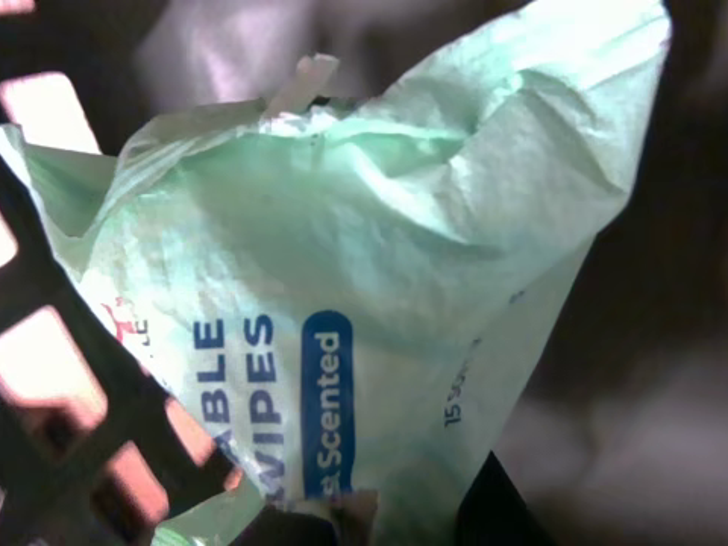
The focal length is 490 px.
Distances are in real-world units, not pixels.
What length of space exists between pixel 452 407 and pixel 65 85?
88 millimetres

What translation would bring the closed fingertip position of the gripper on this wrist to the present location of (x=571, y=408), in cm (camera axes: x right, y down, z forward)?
(4.9, 0.0, 2.6)

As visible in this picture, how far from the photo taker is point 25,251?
3.38 inches

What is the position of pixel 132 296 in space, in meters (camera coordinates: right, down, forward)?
(-0.031, 0.003, 0.067)

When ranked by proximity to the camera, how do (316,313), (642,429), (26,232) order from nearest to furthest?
(316,313) → (26,232) → (642,429)

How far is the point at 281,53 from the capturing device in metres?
0.096

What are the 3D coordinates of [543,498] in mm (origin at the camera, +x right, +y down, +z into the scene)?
(49, 62, 133)

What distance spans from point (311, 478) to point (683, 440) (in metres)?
0.099

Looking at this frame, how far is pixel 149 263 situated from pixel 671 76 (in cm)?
8.8

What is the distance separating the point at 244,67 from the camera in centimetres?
9.9

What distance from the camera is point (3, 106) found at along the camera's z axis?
82mm

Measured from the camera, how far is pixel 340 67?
0.094 metres

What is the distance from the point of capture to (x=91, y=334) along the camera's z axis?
9.8 centimetres

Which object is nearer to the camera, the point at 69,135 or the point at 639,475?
the point at 69,135

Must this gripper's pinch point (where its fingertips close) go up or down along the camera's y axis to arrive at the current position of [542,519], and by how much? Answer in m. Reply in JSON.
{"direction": "down", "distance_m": 0.034}

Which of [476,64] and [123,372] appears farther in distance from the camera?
[123,372]

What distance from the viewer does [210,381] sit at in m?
0.067

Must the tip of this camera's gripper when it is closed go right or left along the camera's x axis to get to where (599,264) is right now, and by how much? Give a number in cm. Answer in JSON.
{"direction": "right", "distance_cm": 4.6}

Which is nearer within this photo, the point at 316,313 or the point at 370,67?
the point at 316,313

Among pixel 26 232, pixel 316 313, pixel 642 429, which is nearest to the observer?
pixel 316 313

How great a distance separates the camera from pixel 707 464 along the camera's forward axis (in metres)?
0.117

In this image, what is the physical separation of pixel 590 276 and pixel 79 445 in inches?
4.26

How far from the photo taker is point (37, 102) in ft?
0.284

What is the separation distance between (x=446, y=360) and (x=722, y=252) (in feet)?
0.212

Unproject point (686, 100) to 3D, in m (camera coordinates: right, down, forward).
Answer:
(0.055, -0.030, 0.082)

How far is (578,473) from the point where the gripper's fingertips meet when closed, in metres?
0.068

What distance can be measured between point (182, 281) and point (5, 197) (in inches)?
1.62
